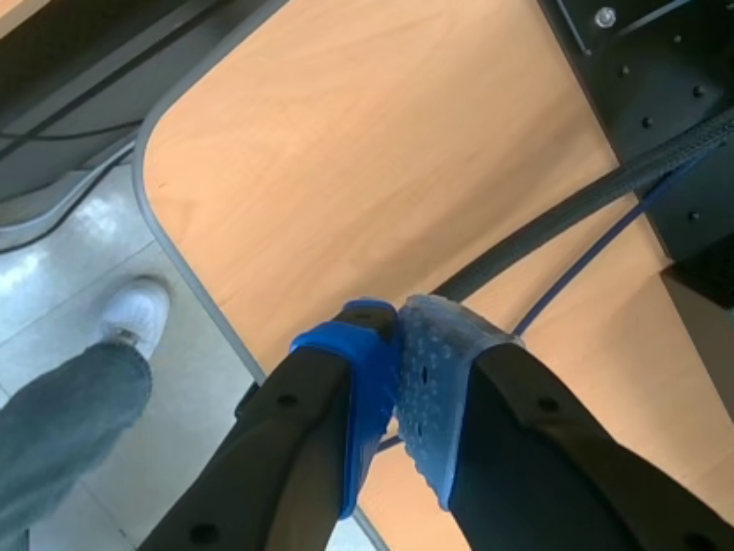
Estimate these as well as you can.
- line length the spot at pixel 239,200 to the spot at pixel 147,235 (m): 0.829
- line length the spot at pixel 11,309 to the spot at pixel 441,447 (m): 1.239
- line length the spot at pixel 510,278 to the spot at pixel 516,375 (m): 0.313
- distance from camera to the spot at pixel 239,200 (m): 0.388
- the spot at pixel 470,385 camera depth (m): 0.104
- the spot at pixel 516,375 camera depth (m): 0.099
